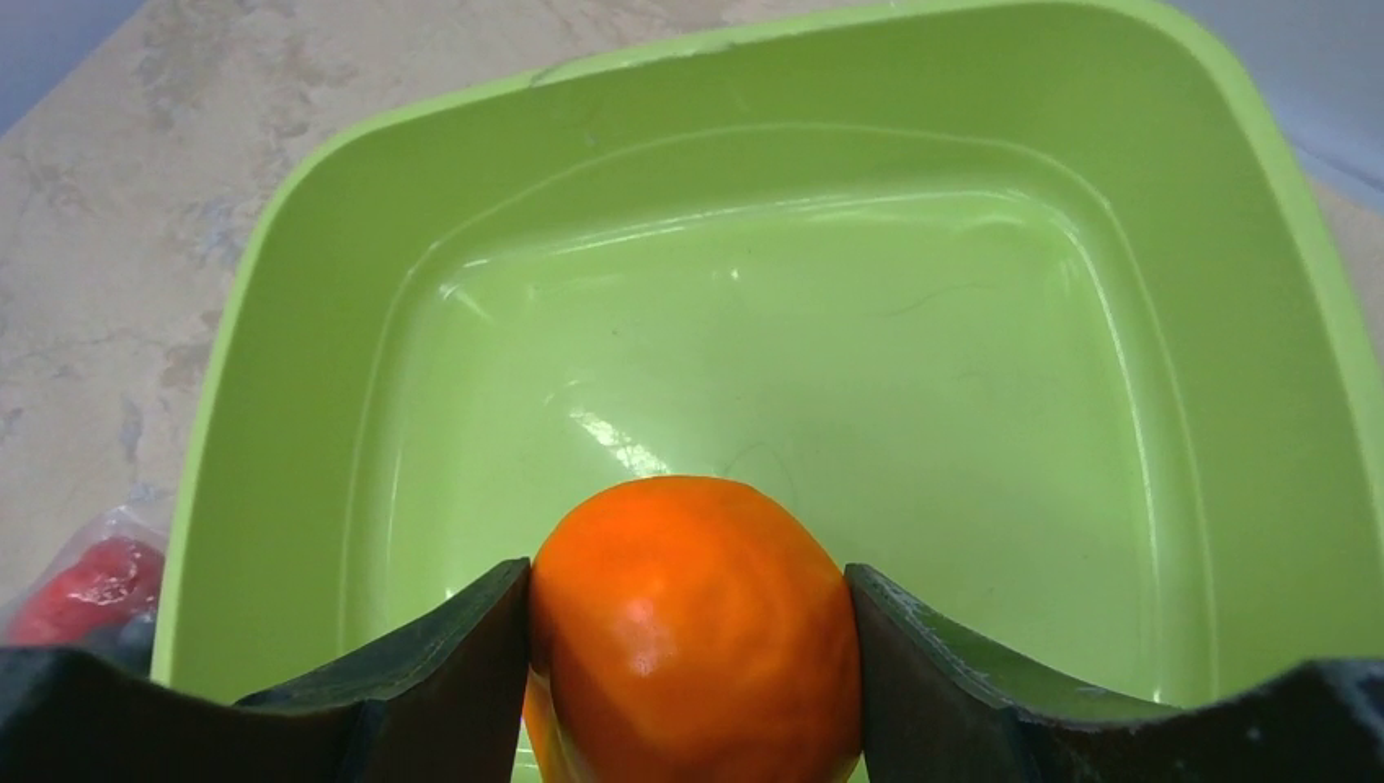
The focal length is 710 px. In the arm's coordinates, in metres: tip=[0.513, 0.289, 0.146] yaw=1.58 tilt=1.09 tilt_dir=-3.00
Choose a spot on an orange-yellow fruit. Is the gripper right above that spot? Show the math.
Orange-yellow fruit: pixel (694, 677)
Going straight down, the gripper lands at: (693, 574)
Gap right in the picture ≈ 0.010 m
Gap up in the picture ≈ -0.019 m
Picture right, in the arm's axes = (cos(yaw), sin(yaw)) = (cos(1.58), sin(1.58)) = (-0.009, 1.000)
Picture up, in the arm's axes = (-sin(yaw), cos(yaw)) = (-1.000, -0.009)
Move = gap right × picture right + gap up × picture up = 0.010 × (-0.009, 1.000) + (-0.019) × (-1.000, -0.009) = (0.019, 0.010) m
Target = tip + move = (0.513, 0.289) + (0.019, 0.010) = (0.532, 0.299) m
Distance to move = √(0.019² + 0.010²) = 0.021 m
Lined up (within 0.02 m)? 0.021 ≥ 0.02, so no
